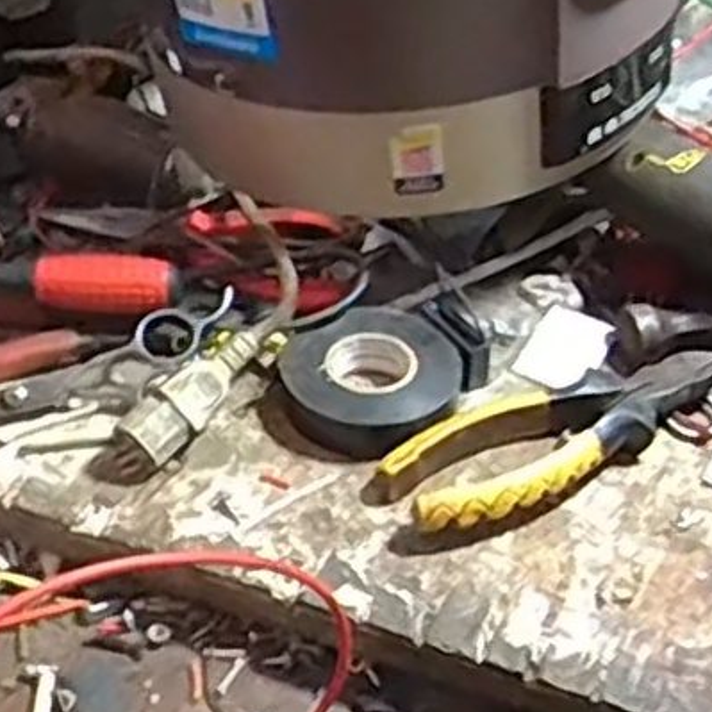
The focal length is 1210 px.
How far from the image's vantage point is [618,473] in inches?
19.06

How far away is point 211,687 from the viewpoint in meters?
0.433

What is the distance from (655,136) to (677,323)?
3.34 inches

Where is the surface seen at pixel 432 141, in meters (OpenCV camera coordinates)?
(0.030, -0.084, 0.487)

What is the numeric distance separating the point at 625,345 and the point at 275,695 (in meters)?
0.221

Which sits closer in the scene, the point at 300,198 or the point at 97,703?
the point at 97,703

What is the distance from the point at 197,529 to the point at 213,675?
0.055 meters

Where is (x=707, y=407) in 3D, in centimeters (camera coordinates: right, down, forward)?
(15.1, 2.2, 51.5)

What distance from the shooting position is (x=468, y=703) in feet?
1.400

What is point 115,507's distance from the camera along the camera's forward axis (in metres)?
0.460

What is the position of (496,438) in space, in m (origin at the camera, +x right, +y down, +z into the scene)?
(0.057, 0.033, 0.488)

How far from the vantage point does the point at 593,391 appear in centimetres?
49.7

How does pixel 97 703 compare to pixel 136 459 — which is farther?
pixel 136 459

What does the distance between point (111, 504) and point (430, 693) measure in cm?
14.0

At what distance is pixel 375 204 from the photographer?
1.684 feet

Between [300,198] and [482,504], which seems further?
[300,198]

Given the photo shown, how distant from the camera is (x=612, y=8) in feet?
1.553

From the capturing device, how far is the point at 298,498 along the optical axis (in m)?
0.465

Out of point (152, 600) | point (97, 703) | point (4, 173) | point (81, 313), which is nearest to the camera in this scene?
point (97, 703)

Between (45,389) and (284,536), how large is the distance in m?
0.120

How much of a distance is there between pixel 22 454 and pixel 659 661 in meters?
0.256

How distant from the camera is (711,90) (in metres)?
0.634

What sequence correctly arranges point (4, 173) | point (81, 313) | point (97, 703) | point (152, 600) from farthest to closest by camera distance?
point (4, 173) > point (81, 313) > point (152, 600) > point (97, 703)
